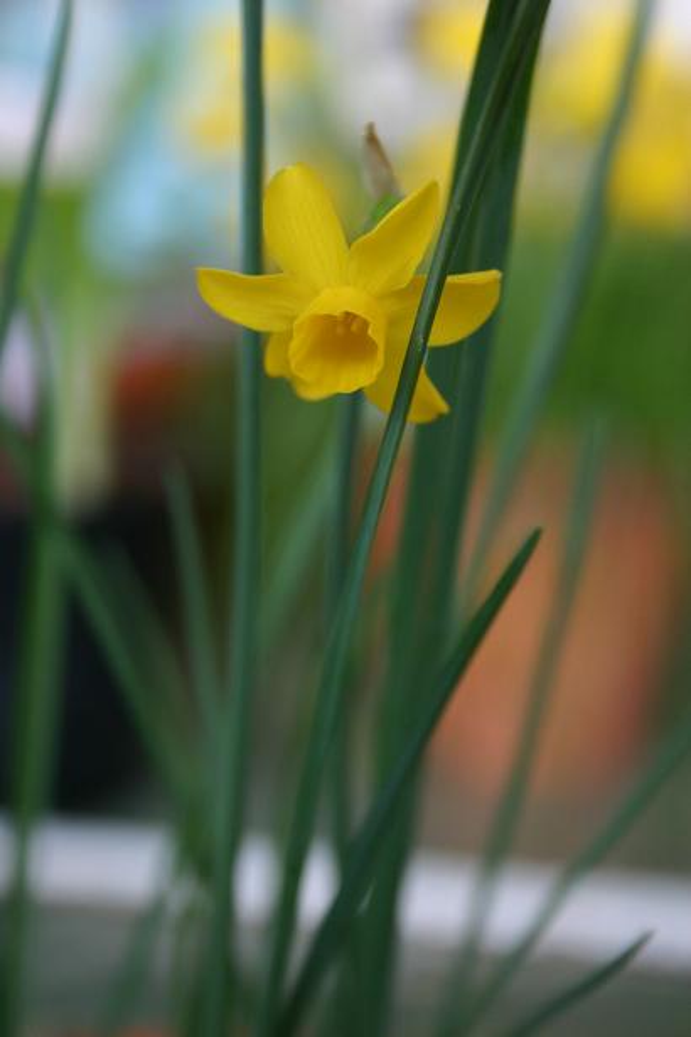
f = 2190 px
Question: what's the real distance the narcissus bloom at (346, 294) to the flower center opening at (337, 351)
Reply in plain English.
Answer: ~1.3 cm

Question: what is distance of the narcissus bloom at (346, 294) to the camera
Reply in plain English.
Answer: Maybe 35.1 cm.

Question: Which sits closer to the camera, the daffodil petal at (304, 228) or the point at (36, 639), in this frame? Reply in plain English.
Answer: It looks like the daffodil petal at (304, 228) is nearer.

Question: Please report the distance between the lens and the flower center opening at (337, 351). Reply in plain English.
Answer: Somewhere near 36.1 cm.

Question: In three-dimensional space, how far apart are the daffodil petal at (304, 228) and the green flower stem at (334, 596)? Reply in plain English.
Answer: roughly 10.4 cm

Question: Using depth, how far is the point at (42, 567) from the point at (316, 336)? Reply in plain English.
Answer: Best guess: 22.5 cm.

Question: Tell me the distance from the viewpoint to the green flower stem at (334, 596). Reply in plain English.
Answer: Roughly 43.4 cm.

